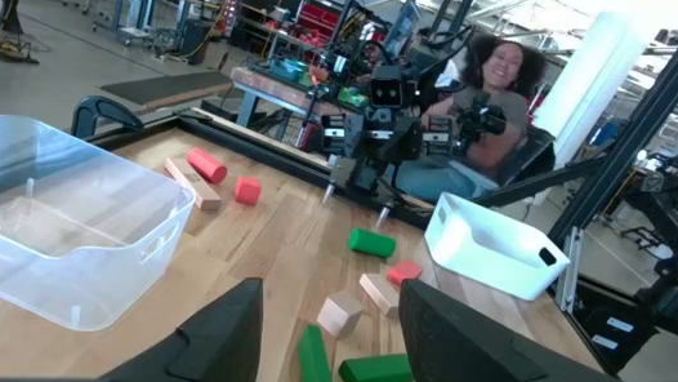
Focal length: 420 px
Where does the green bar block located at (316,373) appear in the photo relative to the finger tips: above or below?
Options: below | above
below
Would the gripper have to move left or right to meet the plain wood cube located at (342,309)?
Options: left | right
right
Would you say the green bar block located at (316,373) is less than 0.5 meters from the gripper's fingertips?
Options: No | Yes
Yes
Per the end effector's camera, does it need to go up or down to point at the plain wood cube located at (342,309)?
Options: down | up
down
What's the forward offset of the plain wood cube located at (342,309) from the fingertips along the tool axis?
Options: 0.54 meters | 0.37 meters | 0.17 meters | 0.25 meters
0.25 meters
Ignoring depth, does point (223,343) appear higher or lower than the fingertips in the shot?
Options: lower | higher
lower
